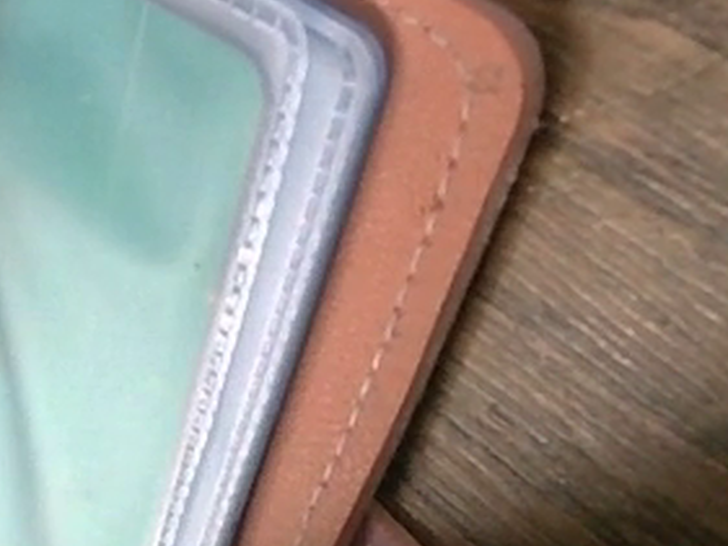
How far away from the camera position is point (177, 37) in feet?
0.25

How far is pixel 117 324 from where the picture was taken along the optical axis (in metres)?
0.09

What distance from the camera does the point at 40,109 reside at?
0.09 meters

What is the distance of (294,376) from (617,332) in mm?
27

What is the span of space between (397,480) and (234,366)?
1.6cm

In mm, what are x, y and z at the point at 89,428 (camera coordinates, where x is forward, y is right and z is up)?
(98, -27, -16)

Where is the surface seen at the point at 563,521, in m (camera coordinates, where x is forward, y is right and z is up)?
(0.072, 0.014, -0.017)

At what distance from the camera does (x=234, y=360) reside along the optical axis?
82mm

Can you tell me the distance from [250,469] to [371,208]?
27 mm

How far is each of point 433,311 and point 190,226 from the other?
22 mm

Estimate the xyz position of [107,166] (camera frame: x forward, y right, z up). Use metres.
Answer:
(0.086, -0.022, 0.009)

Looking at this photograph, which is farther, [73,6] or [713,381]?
[73,6]

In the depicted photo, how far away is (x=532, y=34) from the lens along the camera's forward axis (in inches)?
2.51

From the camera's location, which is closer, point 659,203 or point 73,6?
point 659,203

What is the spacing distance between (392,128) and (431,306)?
13mm

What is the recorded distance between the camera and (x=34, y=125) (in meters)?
0.09

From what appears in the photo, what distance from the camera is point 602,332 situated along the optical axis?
0.07m

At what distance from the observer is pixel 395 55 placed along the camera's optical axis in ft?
0.22

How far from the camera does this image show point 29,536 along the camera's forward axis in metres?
0.11
